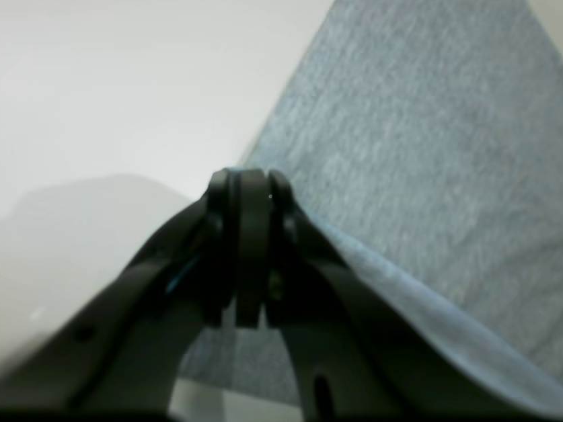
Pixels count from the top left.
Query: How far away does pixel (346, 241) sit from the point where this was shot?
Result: Somewhere near 21.9 centimeters.
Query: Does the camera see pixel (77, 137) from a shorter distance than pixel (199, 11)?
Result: Yep.
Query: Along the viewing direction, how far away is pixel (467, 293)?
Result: Somewhere near 28.1 centimeters.
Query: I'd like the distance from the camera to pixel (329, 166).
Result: I'd say 21.4 centimeters.
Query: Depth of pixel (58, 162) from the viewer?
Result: About 13.7 centimeters from the camera.
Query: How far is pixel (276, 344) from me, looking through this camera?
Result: Approximately 18.6 centimeters.
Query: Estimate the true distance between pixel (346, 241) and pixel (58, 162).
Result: Around 15.4 centimeters, point to point.
